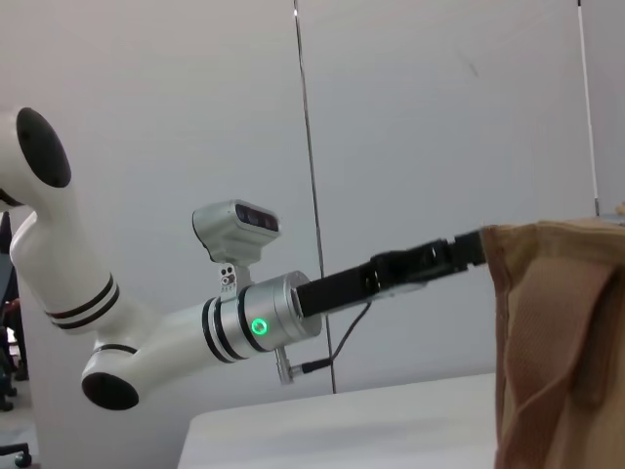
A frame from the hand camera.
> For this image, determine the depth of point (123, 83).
Point (123, 83) sits about 79.0 centimeters away.
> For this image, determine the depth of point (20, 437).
Point (20, 437) sits about 252.9 centimeters away.
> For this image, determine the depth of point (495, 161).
Point (495, 161) sits about 83.4 centimeters away.
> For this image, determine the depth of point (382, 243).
Point (382, 243) sits about 83.0 centimeters away.
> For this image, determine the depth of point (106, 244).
Point (106, 244) sits about 80.2 centimeters away.
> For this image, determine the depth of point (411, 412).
Point (411, 412) sits about 76.8 centimeters away.
